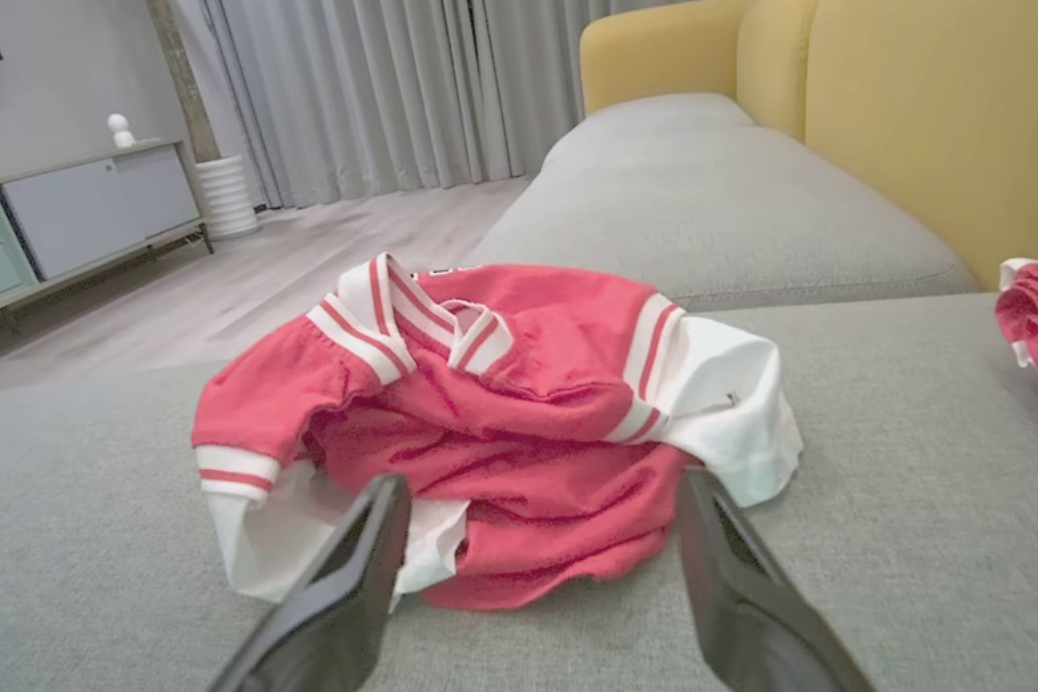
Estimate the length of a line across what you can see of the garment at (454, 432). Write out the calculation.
Actual span: about 23.5 cm
Edge pixels: (195, 419), (799, 450)
Span in pixels = sqrt((799 - 195)^2 + (450 - 419)^2) = 605 px
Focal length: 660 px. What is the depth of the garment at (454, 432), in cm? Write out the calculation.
Depth = focal length * actual span / span in pixels = 660 * 23.5 / 605 = 25.6 cm
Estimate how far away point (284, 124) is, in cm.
366.9
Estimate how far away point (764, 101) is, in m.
1.738
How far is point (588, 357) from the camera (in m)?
0.253
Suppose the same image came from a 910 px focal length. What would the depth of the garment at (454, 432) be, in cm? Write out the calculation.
Depth = focal length * actual span / span in pixels = 910 * 23.5 / 605 = 35.3 cm
